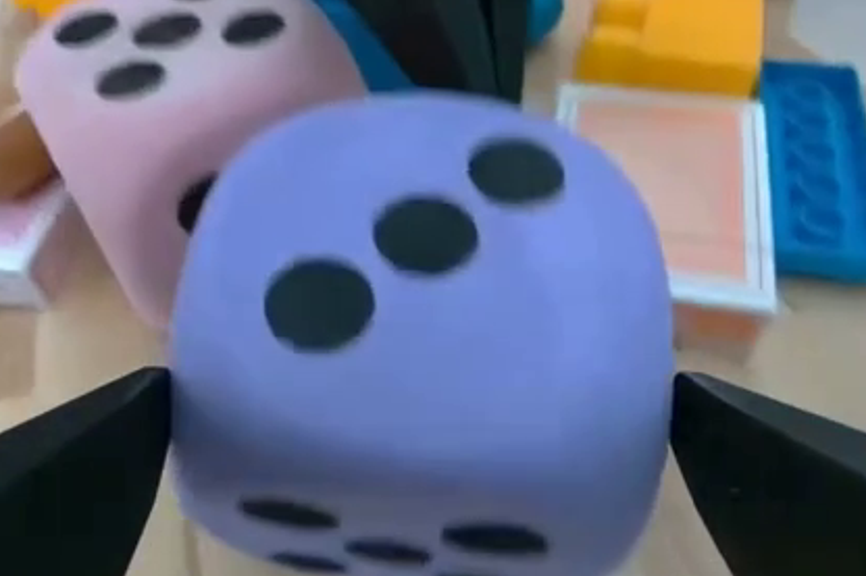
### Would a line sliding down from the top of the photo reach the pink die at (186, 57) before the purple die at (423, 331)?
yes

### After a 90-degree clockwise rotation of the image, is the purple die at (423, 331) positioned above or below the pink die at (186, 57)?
below

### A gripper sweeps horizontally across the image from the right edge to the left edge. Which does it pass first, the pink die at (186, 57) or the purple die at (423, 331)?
the purple die

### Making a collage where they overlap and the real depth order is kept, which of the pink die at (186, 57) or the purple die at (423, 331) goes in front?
the purple die

